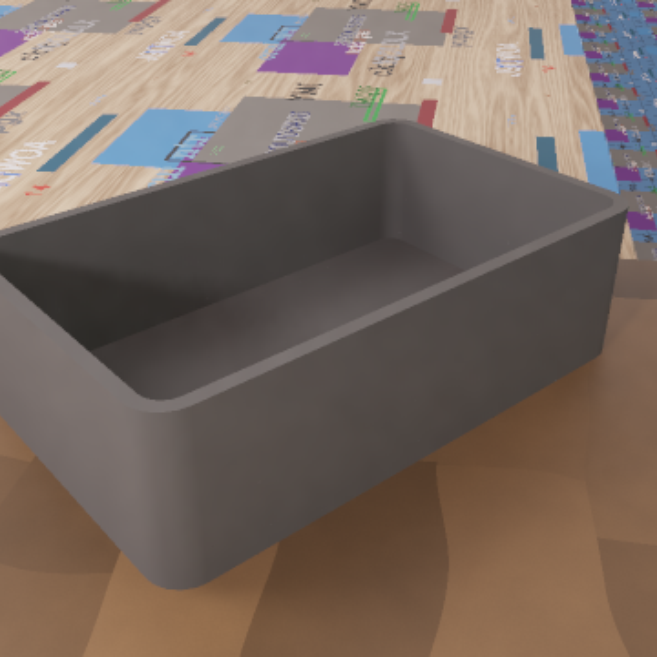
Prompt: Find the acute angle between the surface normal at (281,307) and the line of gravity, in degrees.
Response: Approx. 0 degrees.

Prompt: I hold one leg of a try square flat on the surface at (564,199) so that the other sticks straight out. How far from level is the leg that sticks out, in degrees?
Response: Approx. 0 degrees.

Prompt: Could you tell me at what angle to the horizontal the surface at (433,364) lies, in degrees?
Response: Approx. 90 degrees.

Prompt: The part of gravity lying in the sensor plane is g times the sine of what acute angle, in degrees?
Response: Approx. 59 degrees.

